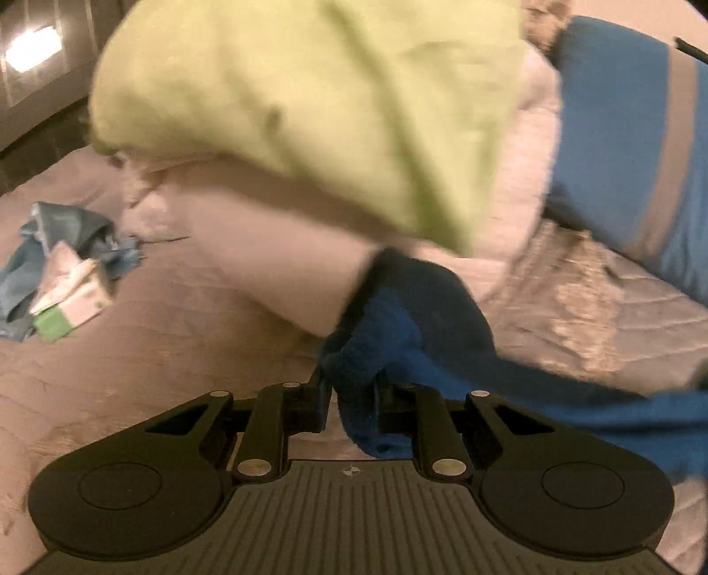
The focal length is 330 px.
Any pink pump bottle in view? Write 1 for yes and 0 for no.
0
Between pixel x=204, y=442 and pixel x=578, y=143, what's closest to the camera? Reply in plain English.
Measured from the camera, the closer of pixel x=204, y=442 and pixel x=578, y=143 is pixel x=204, y=442.
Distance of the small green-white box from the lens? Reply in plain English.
In camera coordinates, the small green-white box has a depth of 31.0 cm.
